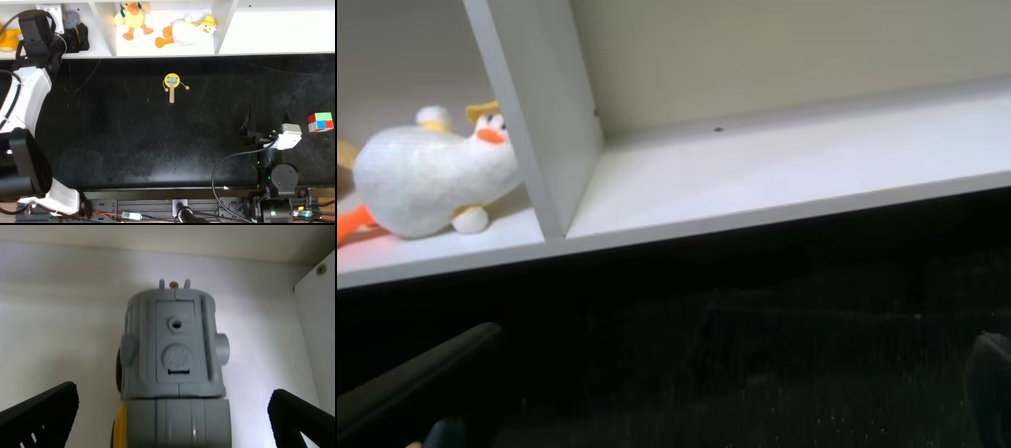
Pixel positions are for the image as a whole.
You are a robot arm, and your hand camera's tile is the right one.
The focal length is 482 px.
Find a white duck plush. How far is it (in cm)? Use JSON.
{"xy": [426, 177], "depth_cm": 29.7}
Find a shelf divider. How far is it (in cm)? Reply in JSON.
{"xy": [523, 68], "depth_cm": 27.5}
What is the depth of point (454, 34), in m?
0.378
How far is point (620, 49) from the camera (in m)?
0.410
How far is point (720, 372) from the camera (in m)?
0.314
